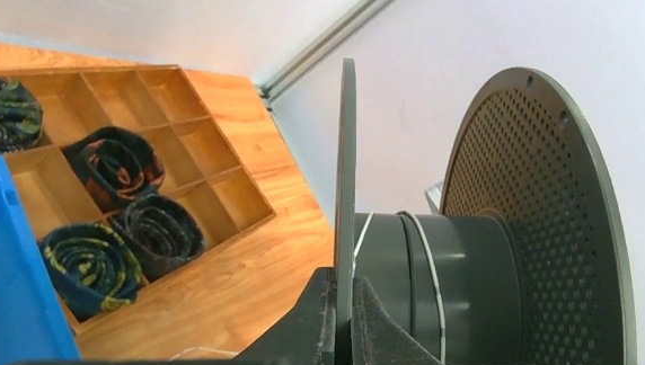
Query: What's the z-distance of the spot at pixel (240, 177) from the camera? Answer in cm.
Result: Its depth is about 72.1 cm.
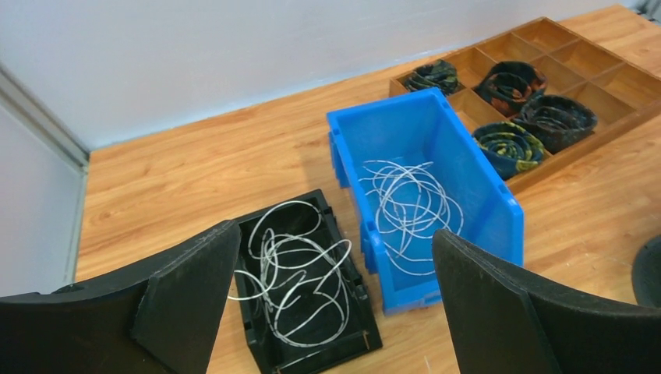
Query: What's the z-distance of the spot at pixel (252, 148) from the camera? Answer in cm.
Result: Its depth is about 55.7 cm.
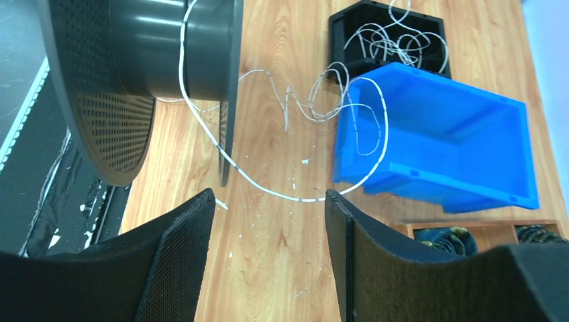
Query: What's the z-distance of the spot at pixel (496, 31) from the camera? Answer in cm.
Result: Its depth is about 61.3 cm.
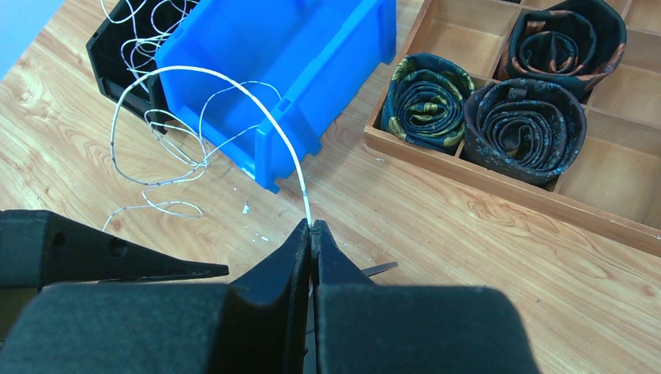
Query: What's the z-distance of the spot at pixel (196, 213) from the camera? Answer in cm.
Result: Its depth is about 39.5 cm.
